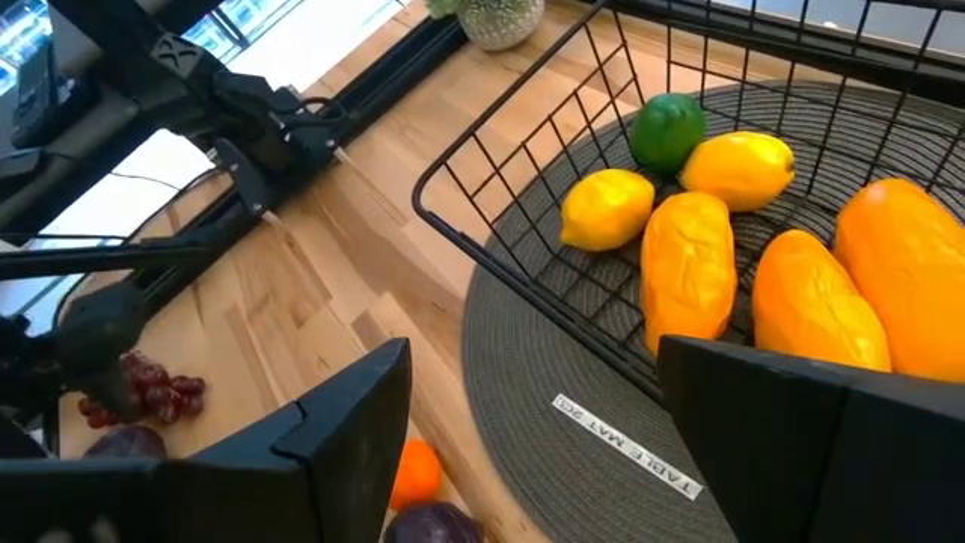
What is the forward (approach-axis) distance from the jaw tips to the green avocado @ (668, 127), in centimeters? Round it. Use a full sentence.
Only counting the approach direction, the green avocado @ (668, 127) is forward of the fingertip plane by 25 cm.

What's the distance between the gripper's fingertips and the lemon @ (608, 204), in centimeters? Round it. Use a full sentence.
The distance from the fingertips to the lemon @ (608, 204) is 24 cm.

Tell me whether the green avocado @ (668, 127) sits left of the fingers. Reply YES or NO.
NO.

